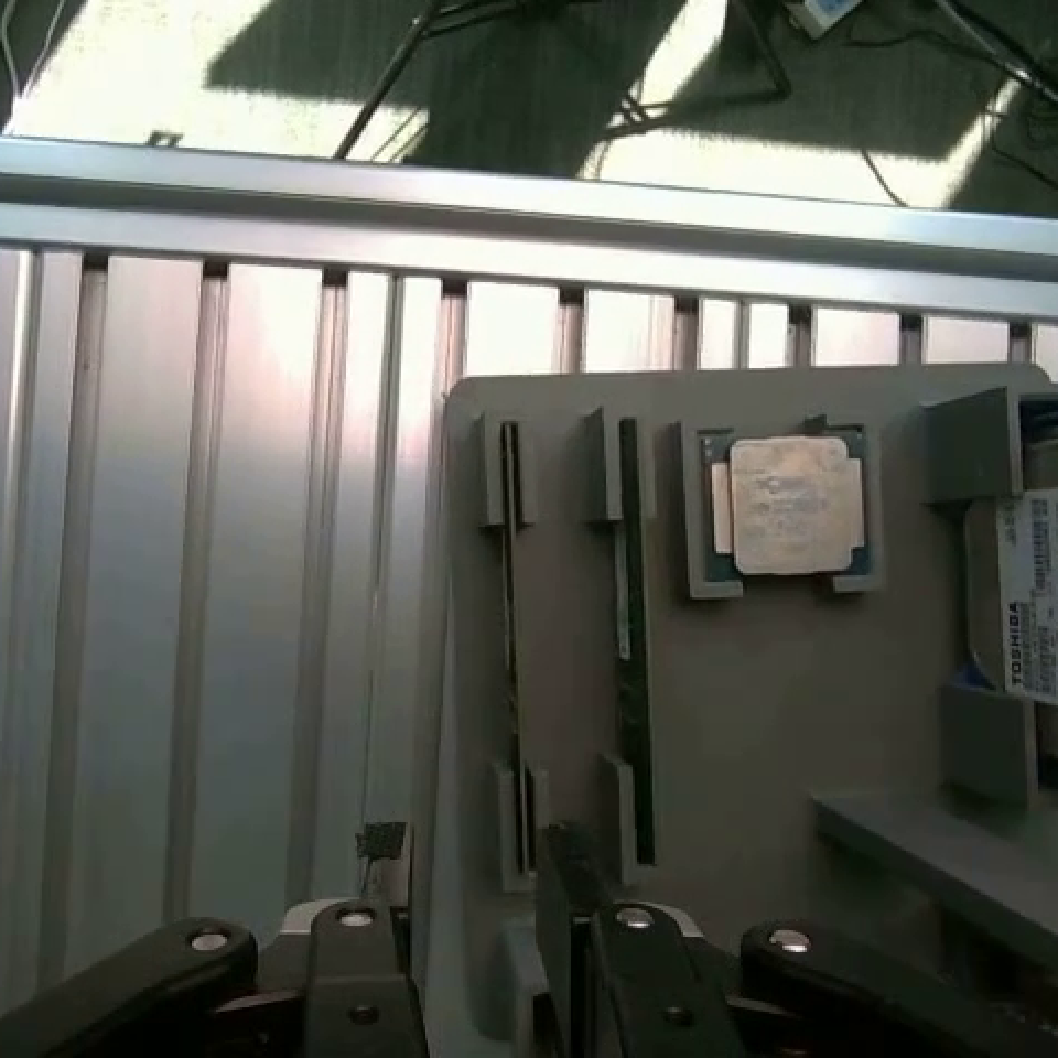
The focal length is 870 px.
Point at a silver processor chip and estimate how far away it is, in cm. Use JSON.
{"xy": [790, 519], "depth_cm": 27.5}
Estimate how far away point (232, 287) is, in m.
0.290
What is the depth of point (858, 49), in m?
1.175
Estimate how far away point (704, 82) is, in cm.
116.2
